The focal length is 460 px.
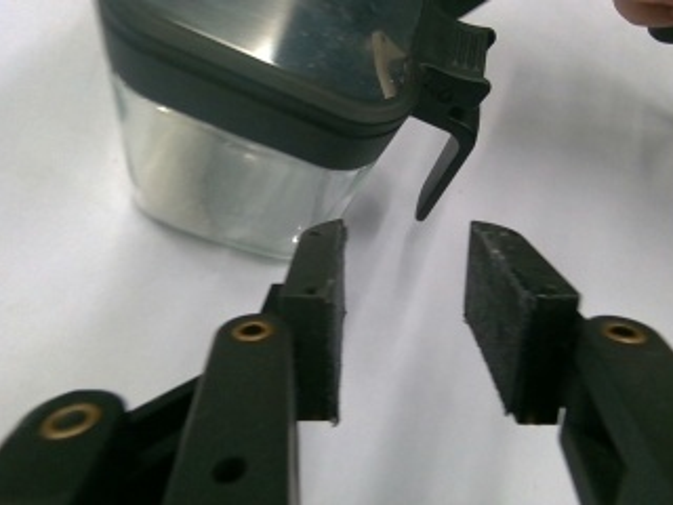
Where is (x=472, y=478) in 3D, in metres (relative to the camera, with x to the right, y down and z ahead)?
(0.049, 0.082, 0.162)

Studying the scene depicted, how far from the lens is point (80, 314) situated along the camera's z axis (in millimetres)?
148

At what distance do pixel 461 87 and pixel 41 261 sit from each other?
0.14m

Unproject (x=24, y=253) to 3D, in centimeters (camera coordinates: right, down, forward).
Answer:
(-10.0, 0.0, 15.1)

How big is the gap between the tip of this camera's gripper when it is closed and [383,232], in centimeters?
8.2

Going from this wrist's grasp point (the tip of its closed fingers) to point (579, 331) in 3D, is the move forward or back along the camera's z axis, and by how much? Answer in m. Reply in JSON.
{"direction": "back", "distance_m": 0.039}

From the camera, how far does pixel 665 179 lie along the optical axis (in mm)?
264

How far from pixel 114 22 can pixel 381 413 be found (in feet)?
0.45

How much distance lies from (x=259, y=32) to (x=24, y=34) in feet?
0.45

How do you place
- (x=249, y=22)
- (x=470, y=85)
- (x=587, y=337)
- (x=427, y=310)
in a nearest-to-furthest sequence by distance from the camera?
1. (x=587, y=337)
2. (x=249, y=22)
3. (x=470, y=85)
4. (x=427, y=310)

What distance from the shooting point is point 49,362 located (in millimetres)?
141

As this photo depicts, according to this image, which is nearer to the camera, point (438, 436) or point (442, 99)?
point (442, 99)

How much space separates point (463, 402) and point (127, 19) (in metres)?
0.16

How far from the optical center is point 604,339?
67 millimetres

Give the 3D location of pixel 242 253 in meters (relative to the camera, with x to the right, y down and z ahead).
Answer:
(-0.034, 0.000, 0.171)

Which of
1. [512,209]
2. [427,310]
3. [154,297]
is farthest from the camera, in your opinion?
[512,209]

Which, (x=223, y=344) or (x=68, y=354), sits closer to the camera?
(x=223, y=344)

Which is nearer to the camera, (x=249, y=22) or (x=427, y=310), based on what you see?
(x=249, y=22)

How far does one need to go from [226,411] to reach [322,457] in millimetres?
105

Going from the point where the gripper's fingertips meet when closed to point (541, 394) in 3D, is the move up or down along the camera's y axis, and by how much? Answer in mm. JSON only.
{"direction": "down", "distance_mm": 23}

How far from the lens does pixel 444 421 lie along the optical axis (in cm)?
16.7

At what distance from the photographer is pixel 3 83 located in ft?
0.57

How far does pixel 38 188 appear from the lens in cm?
16.1

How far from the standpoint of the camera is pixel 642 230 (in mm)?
241

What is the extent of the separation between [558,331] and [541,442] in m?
0.13

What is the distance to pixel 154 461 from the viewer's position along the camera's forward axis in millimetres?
64

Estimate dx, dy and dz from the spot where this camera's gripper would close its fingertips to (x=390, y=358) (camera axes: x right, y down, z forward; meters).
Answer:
(0.004, 0.038, 0.060)
